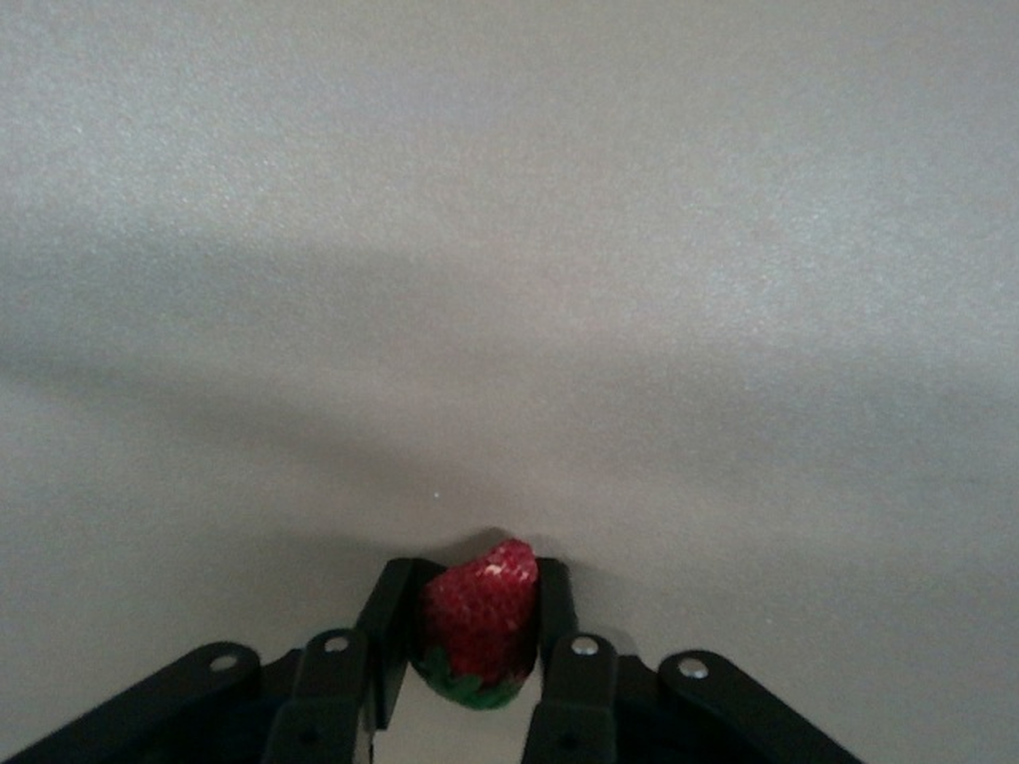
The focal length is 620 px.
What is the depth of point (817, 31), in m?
0.135
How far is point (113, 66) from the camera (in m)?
0.134
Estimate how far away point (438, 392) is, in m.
0.147
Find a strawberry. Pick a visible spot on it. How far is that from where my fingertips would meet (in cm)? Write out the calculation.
Where the fingertips would meet: at (475, 622), depth ≈ 16.4 cm
Strawberry: at (475, 645), depth ≈ 13.6 cm
Ahead = object depth - fingertip depth = 13.6 - 16.4 = -2.8 cm
Right of the fingertips ≈ 0.2 cm
Down from the fingertips ≈ -0.5 cm
Distance = √(ahead² + right² + down²) = √((-2.8)² + 0.2² + (-0.5)²) = 2.9 cm
